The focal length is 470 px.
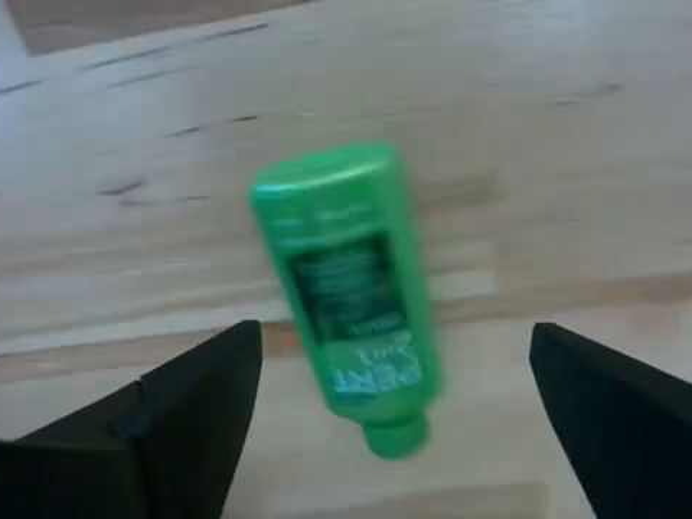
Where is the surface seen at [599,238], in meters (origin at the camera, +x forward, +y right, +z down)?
(0.145, 0.079, -0.007)

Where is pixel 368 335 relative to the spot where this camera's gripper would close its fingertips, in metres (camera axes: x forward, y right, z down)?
(0.024, -0.005, 0.002)

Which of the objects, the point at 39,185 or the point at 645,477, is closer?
the point at 645,477

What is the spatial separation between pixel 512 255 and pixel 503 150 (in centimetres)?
3.5

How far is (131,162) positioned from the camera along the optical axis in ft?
0.44

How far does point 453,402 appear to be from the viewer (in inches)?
7.15

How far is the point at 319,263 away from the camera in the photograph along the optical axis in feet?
0.40

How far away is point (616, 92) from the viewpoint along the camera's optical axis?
0.12 m

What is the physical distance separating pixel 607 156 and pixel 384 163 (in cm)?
6.8

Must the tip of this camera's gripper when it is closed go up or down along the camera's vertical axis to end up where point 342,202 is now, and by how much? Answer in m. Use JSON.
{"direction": "up", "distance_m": 0.034}

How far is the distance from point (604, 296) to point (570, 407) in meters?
0.08

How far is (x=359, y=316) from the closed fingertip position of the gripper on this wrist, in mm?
22

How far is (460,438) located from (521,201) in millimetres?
107

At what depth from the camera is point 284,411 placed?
184 mm

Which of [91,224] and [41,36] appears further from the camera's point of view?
[91,224]

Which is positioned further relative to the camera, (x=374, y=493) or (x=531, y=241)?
(x=374, y=493)

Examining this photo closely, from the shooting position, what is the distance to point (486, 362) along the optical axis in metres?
0.17

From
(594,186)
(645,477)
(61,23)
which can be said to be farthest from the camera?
(594,186)

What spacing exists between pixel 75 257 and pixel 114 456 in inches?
4.55

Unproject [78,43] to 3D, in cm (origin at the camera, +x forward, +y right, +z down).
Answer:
(11.8, -6.7, -5.4)

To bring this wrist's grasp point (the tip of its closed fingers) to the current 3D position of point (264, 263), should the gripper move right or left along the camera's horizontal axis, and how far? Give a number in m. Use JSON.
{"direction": "left", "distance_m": 0.037}

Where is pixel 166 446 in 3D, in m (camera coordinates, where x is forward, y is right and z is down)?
(0.063, -0.024, 0.025)

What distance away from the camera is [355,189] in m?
0.11

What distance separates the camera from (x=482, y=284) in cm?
15.4

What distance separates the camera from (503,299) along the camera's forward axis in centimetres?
15.7

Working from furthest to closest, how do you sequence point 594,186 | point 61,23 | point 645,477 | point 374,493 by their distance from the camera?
point 374,493 > point 594,186 > point 61,23 > point 645,477

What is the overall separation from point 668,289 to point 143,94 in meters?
0.17
